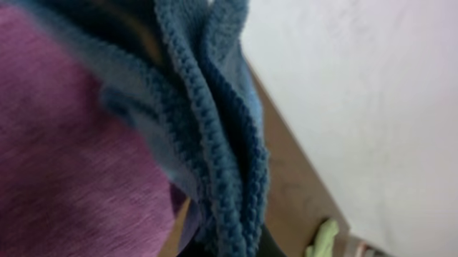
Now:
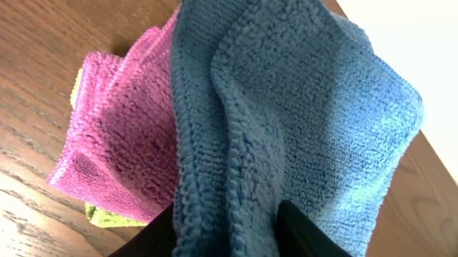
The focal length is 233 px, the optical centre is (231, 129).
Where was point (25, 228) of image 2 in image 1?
out of view
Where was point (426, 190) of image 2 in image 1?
[295, 176]
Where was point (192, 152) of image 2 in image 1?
moved
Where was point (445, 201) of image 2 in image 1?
[308, 184]
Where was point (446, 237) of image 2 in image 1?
[308, 212]
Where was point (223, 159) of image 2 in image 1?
moved
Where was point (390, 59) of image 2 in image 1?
[263, 64]
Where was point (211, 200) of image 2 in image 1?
moved
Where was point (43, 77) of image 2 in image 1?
out of view
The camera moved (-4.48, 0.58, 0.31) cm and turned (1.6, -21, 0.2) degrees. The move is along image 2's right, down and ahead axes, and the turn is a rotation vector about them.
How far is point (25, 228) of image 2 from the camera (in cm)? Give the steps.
Match in image 1: out of view, so can't triangulate
Estimated depth ≈ 15.5 cm
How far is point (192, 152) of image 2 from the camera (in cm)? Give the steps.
Match in image 1: it moved, so can't triangulate
Estimated depth ≈ 7.2 cm
